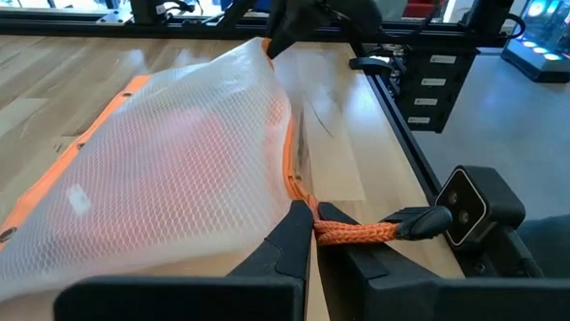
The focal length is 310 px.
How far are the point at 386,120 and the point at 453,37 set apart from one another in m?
0.310

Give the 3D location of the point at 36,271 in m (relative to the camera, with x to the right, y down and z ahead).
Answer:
(-0.148, 0.066, 0.181)

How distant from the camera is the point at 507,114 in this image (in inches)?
67.65

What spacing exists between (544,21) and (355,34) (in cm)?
241.3

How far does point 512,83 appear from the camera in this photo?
2.049 m

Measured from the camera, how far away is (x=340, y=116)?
38.2 cm

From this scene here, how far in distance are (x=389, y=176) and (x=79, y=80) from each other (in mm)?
424

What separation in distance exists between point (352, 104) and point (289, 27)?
0.123m

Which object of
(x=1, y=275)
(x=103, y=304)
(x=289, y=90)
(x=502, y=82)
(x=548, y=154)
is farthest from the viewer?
(x=502, y=82)

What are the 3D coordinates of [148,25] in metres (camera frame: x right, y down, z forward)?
(-0.245, -0.242, 0.561)

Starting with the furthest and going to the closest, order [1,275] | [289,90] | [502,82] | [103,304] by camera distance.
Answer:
[502,82] → [289,90] → [1,275] → [103,304]

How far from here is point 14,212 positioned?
239 mm

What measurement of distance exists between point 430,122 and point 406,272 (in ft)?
2.212

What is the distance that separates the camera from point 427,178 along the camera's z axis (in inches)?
11.66

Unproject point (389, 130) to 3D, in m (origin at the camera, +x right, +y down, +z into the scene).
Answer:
(0.119, -0.034, 0.361)

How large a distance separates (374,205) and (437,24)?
48.8cm

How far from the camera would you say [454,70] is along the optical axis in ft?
1.948

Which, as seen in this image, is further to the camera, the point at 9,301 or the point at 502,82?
the point at 502,82

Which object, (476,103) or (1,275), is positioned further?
(476,103)

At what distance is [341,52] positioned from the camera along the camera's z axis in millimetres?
555

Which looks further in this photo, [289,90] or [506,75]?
[506,75]

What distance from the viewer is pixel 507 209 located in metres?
0.199

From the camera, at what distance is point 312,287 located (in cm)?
20.9
